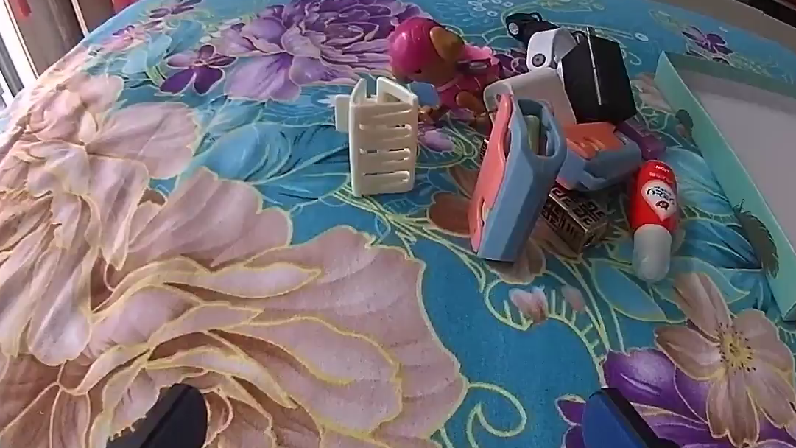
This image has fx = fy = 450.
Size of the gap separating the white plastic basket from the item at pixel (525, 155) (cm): 3.2 centimetres
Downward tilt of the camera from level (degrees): 49 deg
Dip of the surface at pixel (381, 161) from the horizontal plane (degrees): 82 deg
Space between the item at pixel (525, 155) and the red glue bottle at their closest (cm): 5.3 centimetres
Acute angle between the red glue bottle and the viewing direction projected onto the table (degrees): 25 deg
